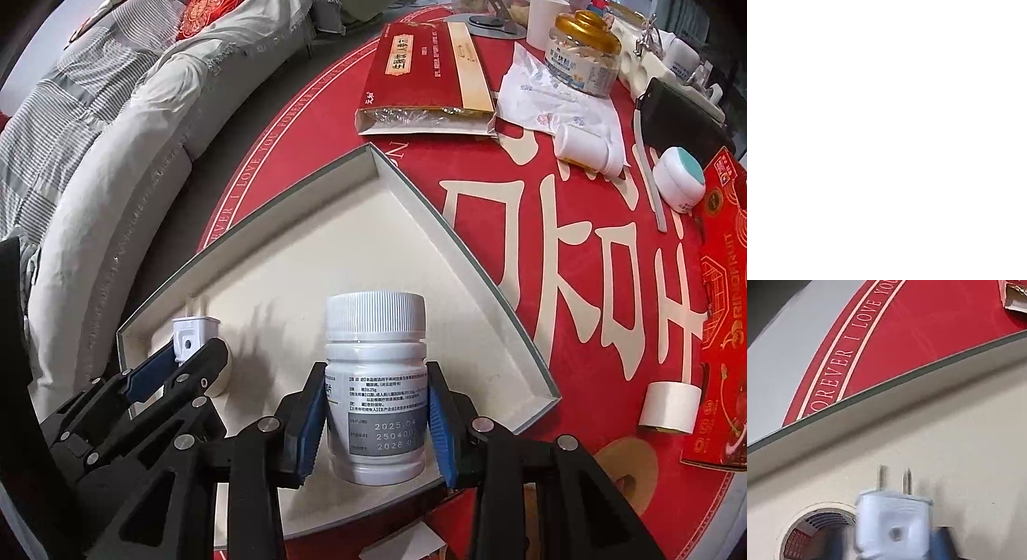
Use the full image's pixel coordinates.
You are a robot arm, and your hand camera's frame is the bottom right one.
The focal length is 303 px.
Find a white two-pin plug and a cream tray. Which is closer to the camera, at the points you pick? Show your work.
White two-pin plug: at (892, 542), depth ≈ 11.0 cm
Cream tray: at (993, 440), depth ≈ 18.1 cm
Comparison: 11.0 < 18.1
Closer to the camera: white two-pin plug
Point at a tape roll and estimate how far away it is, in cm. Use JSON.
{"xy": [799, 543], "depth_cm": 13.7}
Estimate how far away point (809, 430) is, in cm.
16.1
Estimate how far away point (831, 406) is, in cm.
15.6
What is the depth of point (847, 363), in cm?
20.8
